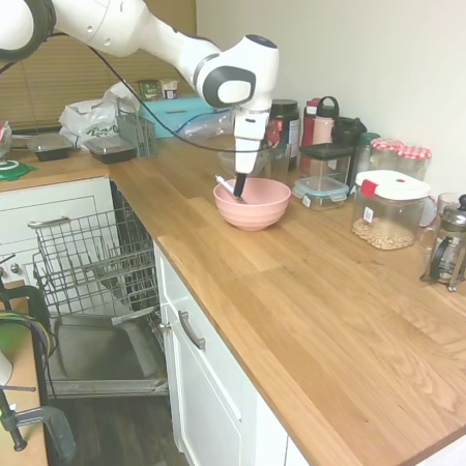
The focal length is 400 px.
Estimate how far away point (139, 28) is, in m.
0.633
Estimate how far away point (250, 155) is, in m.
0.856
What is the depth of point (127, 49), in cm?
65.1
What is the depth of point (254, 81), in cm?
78.3
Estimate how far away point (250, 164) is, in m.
0.868
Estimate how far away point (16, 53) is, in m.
0.517
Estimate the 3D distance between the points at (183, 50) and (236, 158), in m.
0.239
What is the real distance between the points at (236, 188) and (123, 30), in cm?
43.9
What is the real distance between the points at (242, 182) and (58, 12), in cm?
50.2
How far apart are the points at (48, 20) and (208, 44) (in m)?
0.358
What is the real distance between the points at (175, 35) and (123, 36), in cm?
18.7
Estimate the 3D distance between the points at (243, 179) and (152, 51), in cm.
33.0
